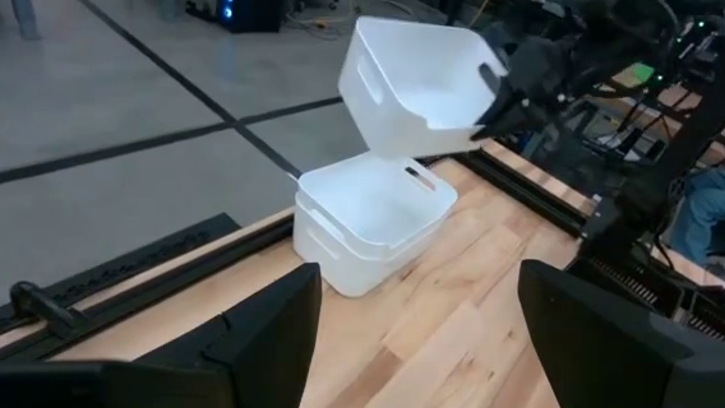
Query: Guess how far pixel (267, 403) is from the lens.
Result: 7.3 cm or so.
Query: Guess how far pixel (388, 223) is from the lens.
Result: 56.7 cm or so.
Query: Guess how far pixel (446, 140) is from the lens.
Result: 43.2 cm or so.
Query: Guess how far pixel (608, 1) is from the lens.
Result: 33.9 cm or so.
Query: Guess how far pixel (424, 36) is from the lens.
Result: 47.3 cm or so.
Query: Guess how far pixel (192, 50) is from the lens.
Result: 293.5 cm or so.
